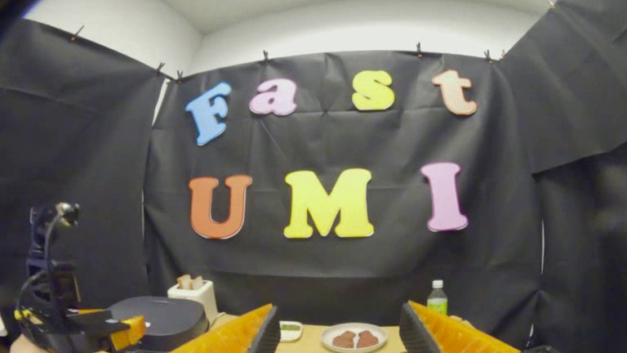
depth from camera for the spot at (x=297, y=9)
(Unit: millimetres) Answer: Depth: 1890 millimetres.
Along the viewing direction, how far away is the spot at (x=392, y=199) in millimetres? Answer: Somewhere near 1011 millimetres.
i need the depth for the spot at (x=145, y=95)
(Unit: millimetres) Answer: Around 1081 millimetres.
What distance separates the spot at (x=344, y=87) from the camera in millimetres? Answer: 1230 millimetres from the camera.
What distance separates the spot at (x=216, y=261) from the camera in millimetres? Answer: Somewhere near 1038 millimetres.
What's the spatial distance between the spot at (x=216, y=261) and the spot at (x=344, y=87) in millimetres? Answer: Roughly 1095 millimetres.
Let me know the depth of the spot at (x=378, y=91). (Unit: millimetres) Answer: Around 1188 millimetres.
